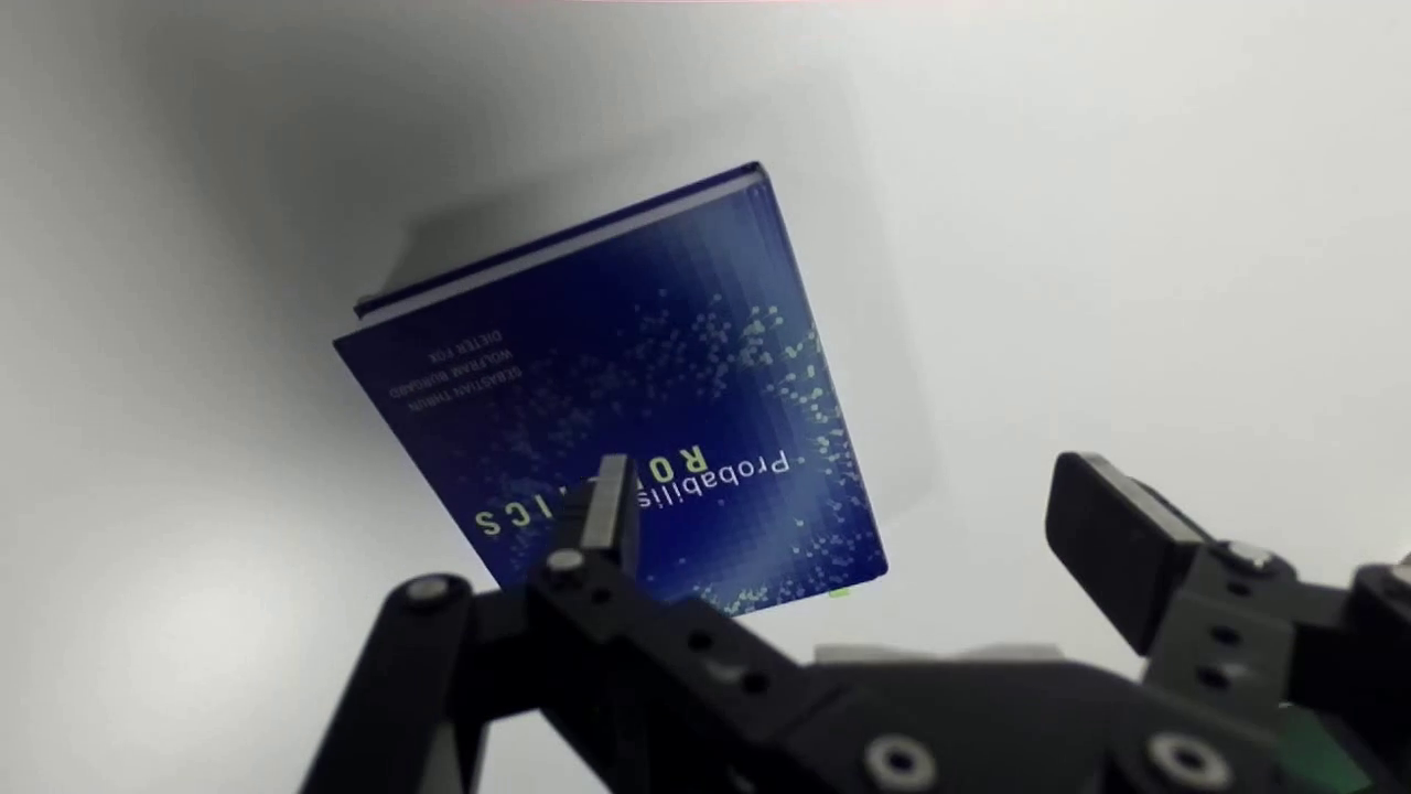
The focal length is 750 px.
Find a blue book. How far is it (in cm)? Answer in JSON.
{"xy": [620, 340], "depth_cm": 34.3}
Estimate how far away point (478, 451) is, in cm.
37.3
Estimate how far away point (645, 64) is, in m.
0.319
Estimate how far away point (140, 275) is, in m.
0.362
